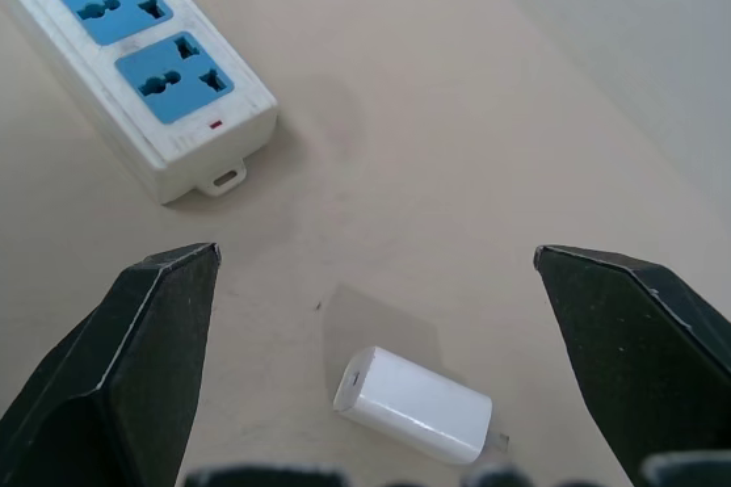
### For the white charger at pixel [394, 397], is its width over 1 centimeter?
1. Yes
2. No
1

### Before I go further, how long is the white charger at pixel [394, 397]?
1. 2.6 centimeters
2. 3.7 centimeters
3. 5.4 centimeters
3

### what depth is the power strip at
1. 52.7 centimeters
2. 31.9 centimeters
3. 11.7 centimeters
4. 19.3 centimeters
4

### Quick one: depth of the white charger at pixel [394, 397]?
1. 11.7 centimeters
2. 17.6 centimeters
2

